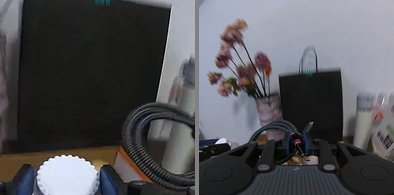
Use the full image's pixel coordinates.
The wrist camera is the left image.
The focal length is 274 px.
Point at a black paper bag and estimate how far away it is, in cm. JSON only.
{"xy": [89, 71], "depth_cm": 46.7}
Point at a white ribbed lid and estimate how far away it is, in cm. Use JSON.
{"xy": [66, 183], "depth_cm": 12.9}
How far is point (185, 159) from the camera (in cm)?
49.9
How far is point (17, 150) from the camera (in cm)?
49.5
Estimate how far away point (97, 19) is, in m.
0.440
